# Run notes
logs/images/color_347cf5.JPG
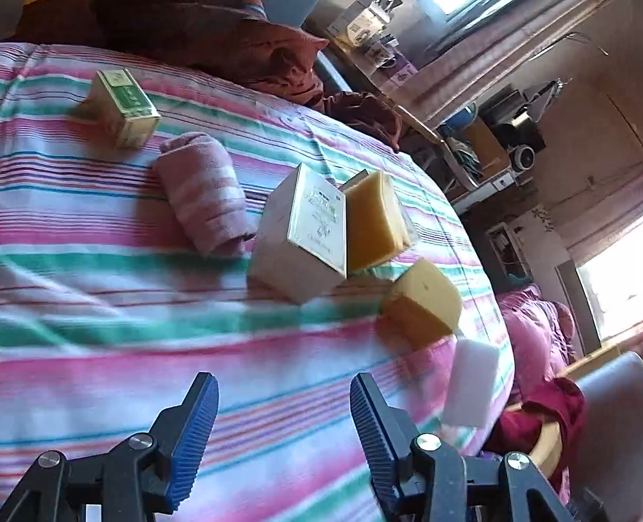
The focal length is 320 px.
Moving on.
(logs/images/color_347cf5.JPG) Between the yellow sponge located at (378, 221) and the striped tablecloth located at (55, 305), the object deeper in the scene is the yellow sponge.
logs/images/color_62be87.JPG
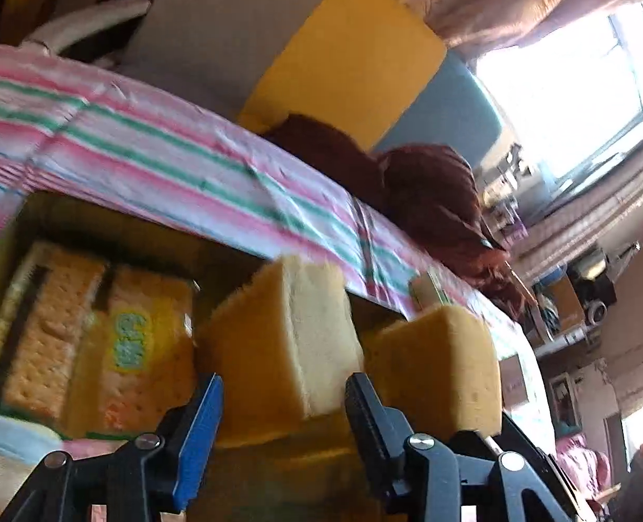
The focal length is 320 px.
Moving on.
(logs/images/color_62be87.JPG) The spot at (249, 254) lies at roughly 17.8 cm from the camera.
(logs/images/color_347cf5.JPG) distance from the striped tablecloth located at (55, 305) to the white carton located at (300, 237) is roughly 15.0 cm
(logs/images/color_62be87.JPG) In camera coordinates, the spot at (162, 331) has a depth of 14.5 cm.
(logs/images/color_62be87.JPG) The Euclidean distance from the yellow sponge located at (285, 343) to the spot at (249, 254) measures 7.3 cm.
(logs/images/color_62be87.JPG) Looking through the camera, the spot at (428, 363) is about 14.7 cm away.
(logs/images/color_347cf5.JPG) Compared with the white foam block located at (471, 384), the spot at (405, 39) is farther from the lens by 93.6 cm.
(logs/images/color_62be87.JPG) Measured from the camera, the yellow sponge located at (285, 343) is 11.9 cm away.
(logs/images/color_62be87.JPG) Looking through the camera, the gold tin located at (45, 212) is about 11.9 cm away.
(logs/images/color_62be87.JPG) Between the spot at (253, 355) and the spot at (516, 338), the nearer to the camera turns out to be the spot at (253, 355).
